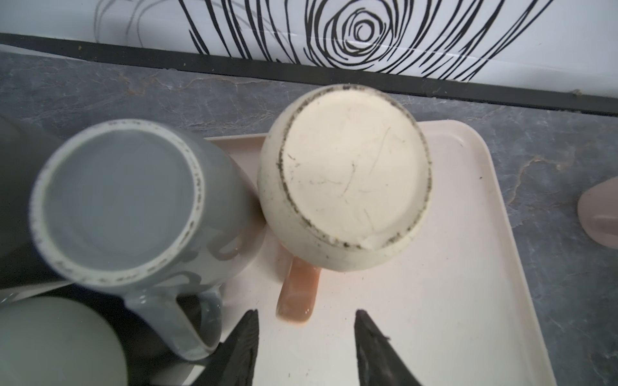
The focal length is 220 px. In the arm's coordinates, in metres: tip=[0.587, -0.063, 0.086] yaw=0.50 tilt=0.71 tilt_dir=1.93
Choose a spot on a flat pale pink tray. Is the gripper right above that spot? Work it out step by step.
Flat pale pink tray: pixel (435, 301)
Where the gripper would land: (300, 308)
Gap right in the image ≈ 0.117 m
Gap up in the image ≈ -0.011 m, after correcting for the viewing angle (in raw pixels, the point is above the landing spot)
Image right, in the arm's axes = (cos(yaw), sin(yaw)) = (cos(0.50), sin(0.50)) = (0.878, 0.479)
Image up, in the arm's axes = (-sin(yaw), cos(yaw)) = (-0.479, 0.878)
Move = gap right × image right + gap up × image up = 0.117 × (0.878, 0.479) + (-0.011) × (-0.479, 0.878) = (0.108, 0.046) m
Goal = tip + move = (0.587, -0.063) + (0.108, 0.046) = (0.695, -0.017) m
Length of the move = √(0.108² + 0.046²) = 0.117 m
Lined up (within 0.02 m)? 0.117 ≥ 0.02, so no
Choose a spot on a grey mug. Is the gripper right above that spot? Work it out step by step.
Grey mug: pixel (117, 200)
Where the gripper would land: (300, 308)
Gap right in the image ≈ -0.065 m
Gap up in the image ≈ 0.044 m
Image right, in the arm's axes = (cos(yaw), sin(yaw)) = (cos(0.50), sin(0.50)) = (0.878, 0.479)
Image up, in the arm's axes = (-sin(yaw), cos(yaw)) = (-0.479, 0.878)
Move = gap right × image right + gap up × image up = -0.065 × (0.878, 0.479) + 0.044 × (-0.479, 0.878) = (-0.078, 0.007) m
Goal = tip + move = (0.587, -0.063) + (-0.078, 0.007) = (0.509, -0.056) m
Length of the move = √((-0.078)² + 0.007²) = 0.078 m
Lined up (within 0.02 m)? 0.078 ≥ 0.02, so no
